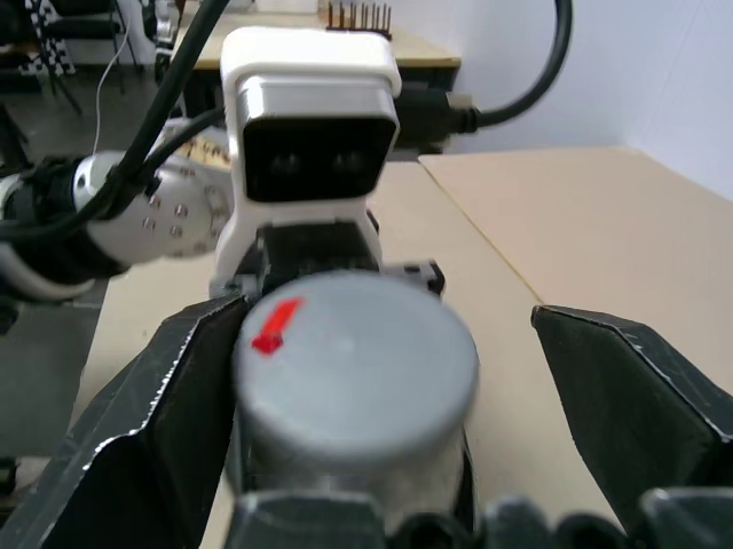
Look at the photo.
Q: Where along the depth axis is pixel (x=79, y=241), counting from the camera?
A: From the viewpoint of this photo, pixel (x=79, y=241) is 219 millimetres away.
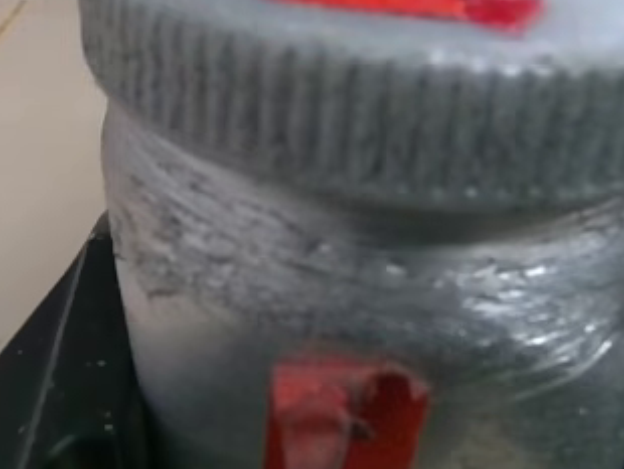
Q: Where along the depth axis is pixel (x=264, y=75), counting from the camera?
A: From the viewpoint of this photo, pixel (x=264, y=75) is 49 millimetres away.
